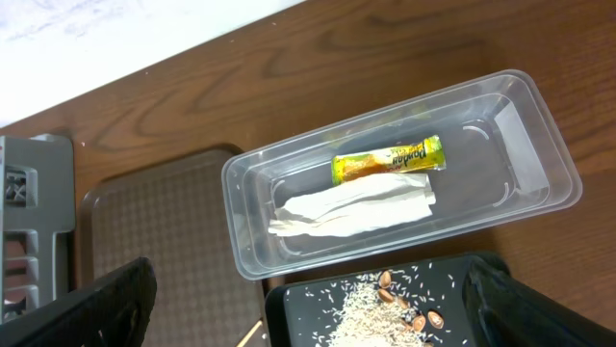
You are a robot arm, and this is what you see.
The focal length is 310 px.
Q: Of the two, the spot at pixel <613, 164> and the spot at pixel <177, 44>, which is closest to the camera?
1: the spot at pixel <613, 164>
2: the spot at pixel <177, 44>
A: 1
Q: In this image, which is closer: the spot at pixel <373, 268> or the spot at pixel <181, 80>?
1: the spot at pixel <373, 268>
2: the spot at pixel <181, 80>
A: 1
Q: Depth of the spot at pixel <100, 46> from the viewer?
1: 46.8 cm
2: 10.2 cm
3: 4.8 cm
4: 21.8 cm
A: 1
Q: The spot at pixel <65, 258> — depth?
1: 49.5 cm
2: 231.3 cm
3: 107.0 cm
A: 1
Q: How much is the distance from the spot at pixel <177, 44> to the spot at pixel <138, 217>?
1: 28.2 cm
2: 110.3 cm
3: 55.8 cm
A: 1
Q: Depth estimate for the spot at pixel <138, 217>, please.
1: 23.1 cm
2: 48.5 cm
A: 2
